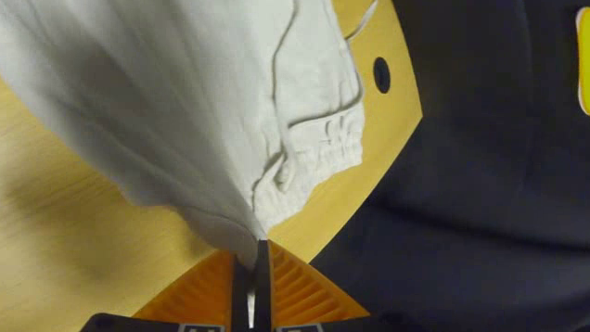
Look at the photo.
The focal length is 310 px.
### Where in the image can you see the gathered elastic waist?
column 314, row 146

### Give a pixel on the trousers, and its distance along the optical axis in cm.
column 133, row 7, 12.7 cm

